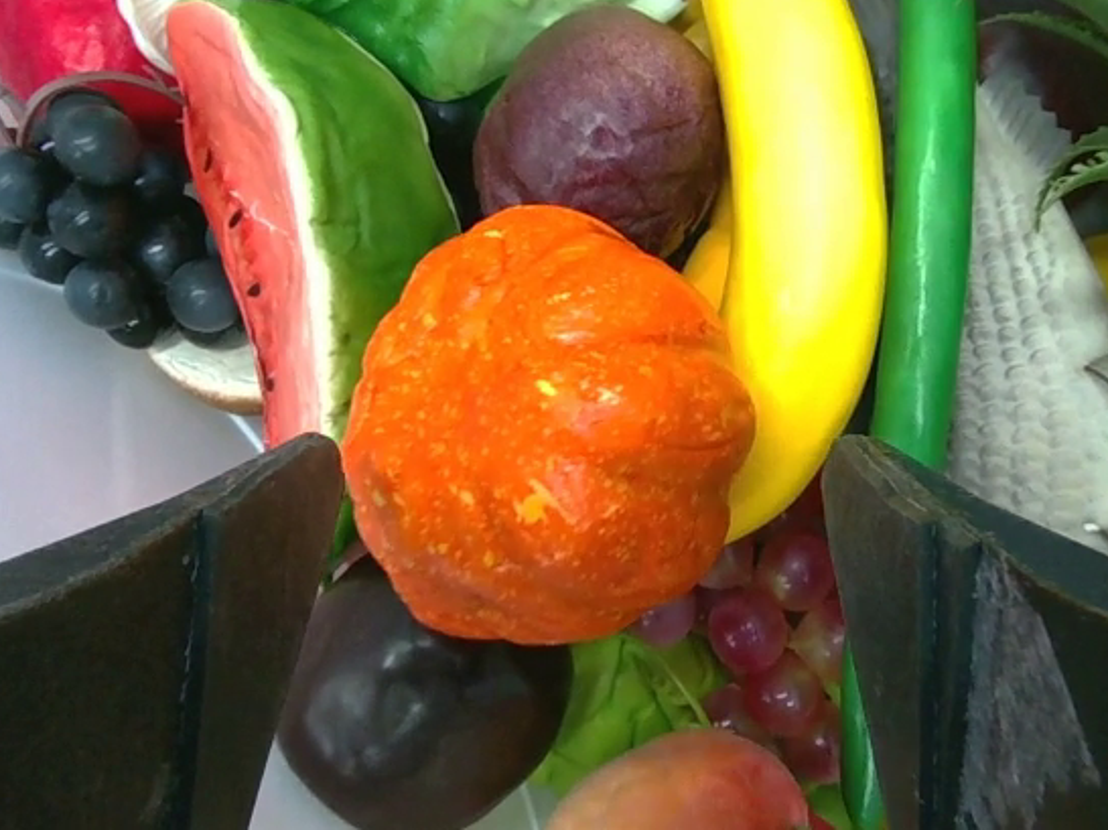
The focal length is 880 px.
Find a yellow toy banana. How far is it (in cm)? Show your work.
Position in the image: (802, 287)
Edge pixels: (729, 196), (883, 185)
Span in the image = √((883 - 729)² + (196 - 185)²) = 154 px
Physical span ≈ 3.0 cm
Distance = focal length · physical span / span in the image = 880 · 3.0 / 154 = 17.1 cm
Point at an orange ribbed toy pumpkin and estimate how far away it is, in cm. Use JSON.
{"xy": [546, 443], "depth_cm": 13.6}
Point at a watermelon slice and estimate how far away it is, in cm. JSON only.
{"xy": [319, 185], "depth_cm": 17.8}
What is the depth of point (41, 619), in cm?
7.2
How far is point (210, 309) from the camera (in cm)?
22.0
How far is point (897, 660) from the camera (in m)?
0.111
